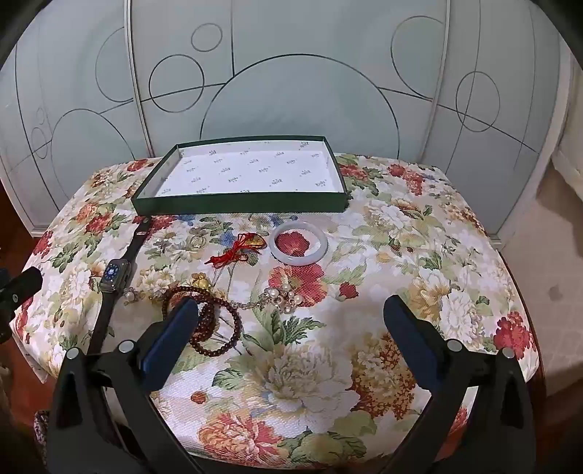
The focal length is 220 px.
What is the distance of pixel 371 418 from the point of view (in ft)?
0.443

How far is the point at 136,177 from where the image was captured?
40.3 cm

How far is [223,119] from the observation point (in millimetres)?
450

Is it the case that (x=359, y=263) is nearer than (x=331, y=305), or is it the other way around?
(x=331, y=305)

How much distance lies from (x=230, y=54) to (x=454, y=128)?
0.598 metres

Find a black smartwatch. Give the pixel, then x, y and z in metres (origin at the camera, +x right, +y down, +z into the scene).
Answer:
(116,274), at (-0.211, 0.047, 0.207)

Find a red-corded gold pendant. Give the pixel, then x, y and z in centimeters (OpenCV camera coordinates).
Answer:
[240,248], at (-5.8, 1.4, 25.4)

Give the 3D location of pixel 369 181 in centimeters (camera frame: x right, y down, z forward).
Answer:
(14.3, -9.8, 38.4)

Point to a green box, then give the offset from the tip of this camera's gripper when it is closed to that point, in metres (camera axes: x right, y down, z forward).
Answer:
(237, 209), offset (-0.078, -0.073, 0.179)

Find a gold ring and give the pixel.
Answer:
[198,240]

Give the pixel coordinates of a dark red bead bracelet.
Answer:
[215,326]

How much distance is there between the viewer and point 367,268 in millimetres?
250

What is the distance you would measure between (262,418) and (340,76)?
21.85 inches

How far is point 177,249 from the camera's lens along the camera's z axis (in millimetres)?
265

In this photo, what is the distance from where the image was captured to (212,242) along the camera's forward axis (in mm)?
274

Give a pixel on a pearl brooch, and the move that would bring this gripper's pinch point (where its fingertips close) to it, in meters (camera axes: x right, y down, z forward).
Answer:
(286,296), offset (-0.006, 0.025, 0.094)

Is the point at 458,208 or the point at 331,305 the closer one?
the point at 331,305

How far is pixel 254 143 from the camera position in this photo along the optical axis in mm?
440

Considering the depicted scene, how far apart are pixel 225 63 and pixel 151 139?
0.919 feet

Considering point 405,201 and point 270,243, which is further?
point 405,201

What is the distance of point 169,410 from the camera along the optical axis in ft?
0.429

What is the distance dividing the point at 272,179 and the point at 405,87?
0.376 meters

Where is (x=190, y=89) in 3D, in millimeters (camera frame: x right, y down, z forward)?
(-229, -328, 390)
